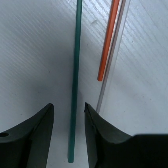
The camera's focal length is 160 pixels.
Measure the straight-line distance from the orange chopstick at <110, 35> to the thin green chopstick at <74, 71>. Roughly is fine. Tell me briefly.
About 2 inches apart.

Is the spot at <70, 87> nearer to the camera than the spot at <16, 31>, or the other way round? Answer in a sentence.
The nearer one is the spot at <16, 31>.

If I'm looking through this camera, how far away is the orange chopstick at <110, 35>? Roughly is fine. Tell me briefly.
Roughly 6 inches from the viewpoint.

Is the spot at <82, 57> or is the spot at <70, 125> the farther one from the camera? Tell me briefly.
Farther: the spot at <70, 125>

